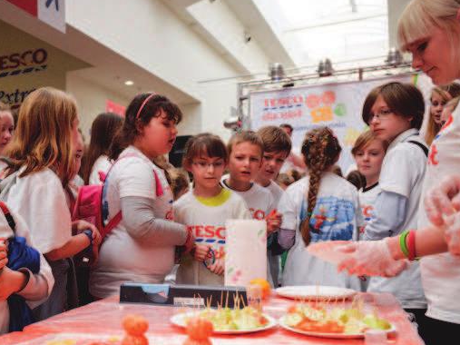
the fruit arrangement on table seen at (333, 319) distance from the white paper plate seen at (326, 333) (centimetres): 6.6
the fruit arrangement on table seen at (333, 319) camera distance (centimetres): 126.8
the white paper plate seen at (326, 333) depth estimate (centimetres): 121.3
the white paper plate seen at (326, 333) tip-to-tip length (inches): 8.7
